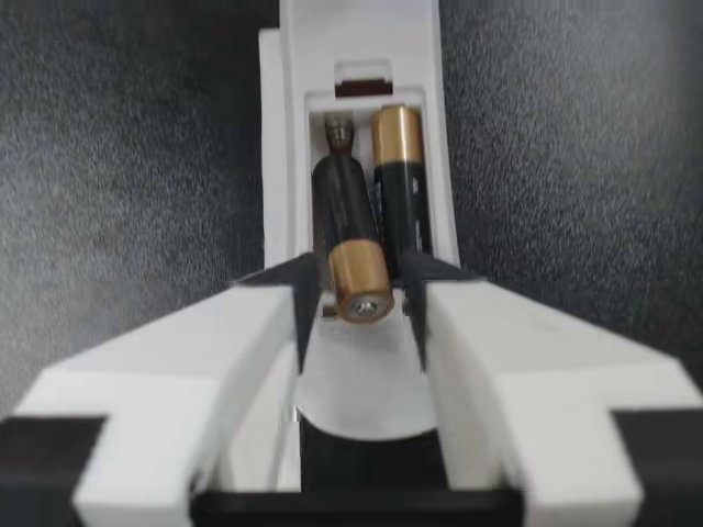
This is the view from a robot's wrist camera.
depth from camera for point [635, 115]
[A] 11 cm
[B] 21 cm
[B]
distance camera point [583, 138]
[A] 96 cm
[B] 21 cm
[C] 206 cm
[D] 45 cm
[B]
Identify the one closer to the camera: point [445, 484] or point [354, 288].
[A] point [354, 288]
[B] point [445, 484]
[A]
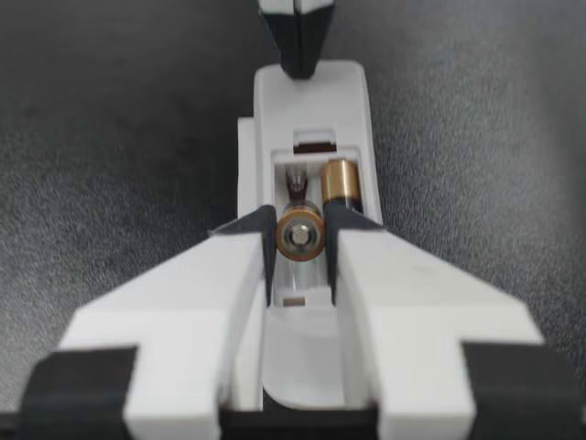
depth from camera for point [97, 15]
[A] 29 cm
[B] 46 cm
[A]
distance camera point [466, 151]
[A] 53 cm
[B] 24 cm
[B]
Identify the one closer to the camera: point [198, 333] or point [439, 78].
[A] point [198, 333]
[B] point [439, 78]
[A]
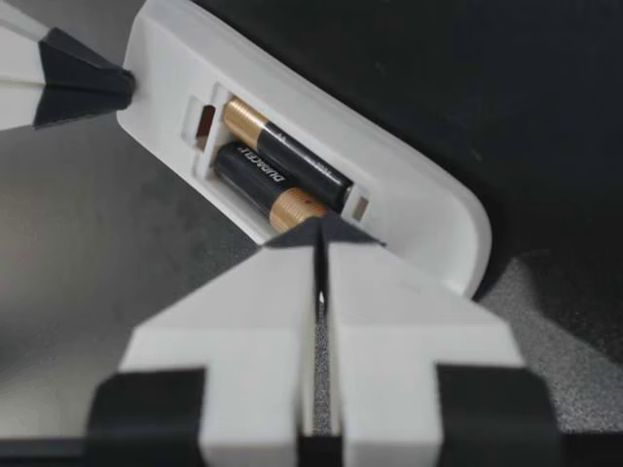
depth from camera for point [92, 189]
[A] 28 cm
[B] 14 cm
[A]
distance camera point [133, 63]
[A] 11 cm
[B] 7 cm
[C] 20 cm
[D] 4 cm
[C]
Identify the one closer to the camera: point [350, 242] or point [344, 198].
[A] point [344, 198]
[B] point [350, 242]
[B]
